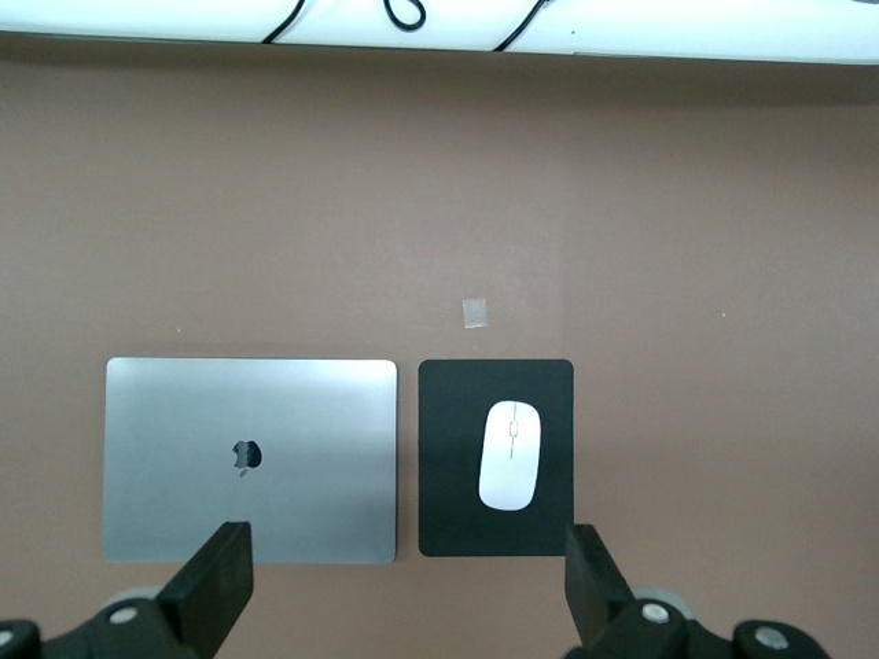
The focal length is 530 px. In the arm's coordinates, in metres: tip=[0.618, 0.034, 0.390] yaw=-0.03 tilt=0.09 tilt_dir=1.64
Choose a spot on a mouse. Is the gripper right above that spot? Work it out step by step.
Mouse: pixel (511, 442)
Going straight down, the gripper lands at: (438, 394)
Gap right in the picture ≈ 0.076 m
Gap up in the picture ≈ -0.052 m
Picture right, in the arm's axes = (cos(yaw), sin(yaw)) = (cos(-0.03), sin(-0.03)) = (1.000, -0.030)
Picture up, in the arm's axes = (-sin(yaw), cos(yaw)) = (0.030, 1.000)
Move = gap right * picture right + gap up * picture up = 0.076 * (1.000, -0.030) + (-0.052) * (0.030, 1.000) = (0.074, -0.054) m
New position = tip + move = (0.618, 0.034) + (0.074, -0.054) = (0.692, -0.020) m
Length of the move = sqrt(0.074^2 + (-0.054)^2) = 0.092 m
Lined up (within 0.02 m)? 0.092 >= 0.02, so no
